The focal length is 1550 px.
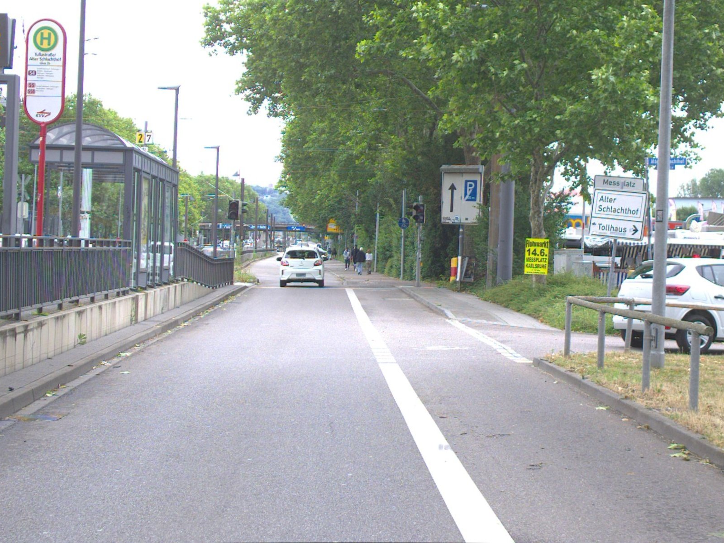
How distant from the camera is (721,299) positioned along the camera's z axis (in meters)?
24.2

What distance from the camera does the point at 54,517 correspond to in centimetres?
866

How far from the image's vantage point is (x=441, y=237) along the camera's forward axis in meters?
66.4

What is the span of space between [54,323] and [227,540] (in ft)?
34.3

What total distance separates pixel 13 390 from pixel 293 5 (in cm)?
3695

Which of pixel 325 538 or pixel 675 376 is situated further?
pixel 675 376

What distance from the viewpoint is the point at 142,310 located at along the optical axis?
26.3 meters

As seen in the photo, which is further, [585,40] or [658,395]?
[585,40]

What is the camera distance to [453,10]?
3513 cm

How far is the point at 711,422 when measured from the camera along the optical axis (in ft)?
41.3

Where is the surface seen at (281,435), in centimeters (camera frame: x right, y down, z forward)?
(-65, 132, 1252)

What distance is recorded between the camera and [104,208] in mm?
27273

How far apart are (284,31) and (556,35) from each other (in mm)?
17592

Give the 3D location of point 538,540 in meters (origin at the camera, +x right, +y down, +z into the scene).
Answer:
(0.92, 1.40, 8.15)

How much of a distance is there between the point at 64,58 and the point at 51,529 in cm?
1293

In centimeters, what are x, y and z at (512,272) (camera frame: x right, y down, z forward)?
(458, 3, 4719)

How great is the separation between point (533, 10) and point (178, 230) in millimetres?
10143

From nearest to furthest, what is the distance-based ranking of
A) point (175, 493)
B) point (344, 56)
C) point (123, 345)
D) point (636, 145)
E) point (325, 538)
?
point (325, 538) → point (175, 493) → point (123, 345) → point (636, 145) → point (344, 56)

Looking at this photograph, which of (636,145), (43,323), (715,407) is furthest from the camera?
(636,145)

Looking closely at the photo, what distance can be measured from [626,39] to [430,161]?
30793mm

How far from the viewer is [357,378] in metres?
17.9

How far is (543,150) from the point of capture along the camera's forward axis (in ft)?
125

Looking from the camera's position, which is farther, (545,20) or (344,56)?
(344,56)
